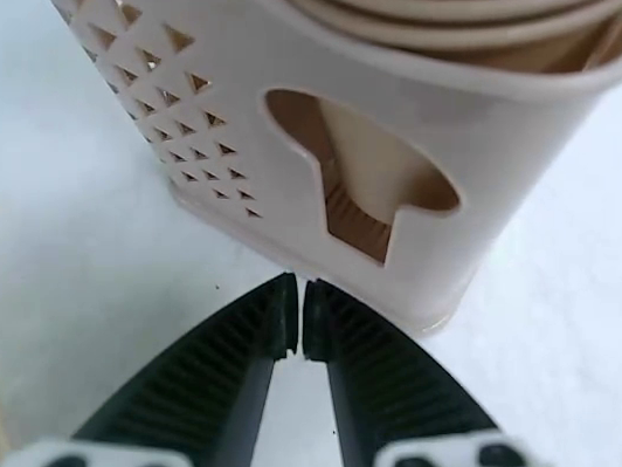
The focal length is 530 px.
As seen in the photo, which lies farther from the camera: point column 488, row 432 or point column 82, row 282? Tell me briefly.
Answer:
Farther: point column 82, row 282
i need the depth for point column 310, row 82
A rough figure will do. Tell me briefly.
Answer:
I'd say 105 millimeters.
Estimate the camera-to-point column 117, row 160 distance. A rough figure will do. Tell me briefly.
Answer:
Close to 265 millimeters.
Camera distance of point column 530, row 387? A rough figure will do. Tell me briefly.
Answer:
Approximately 207 millimeters.
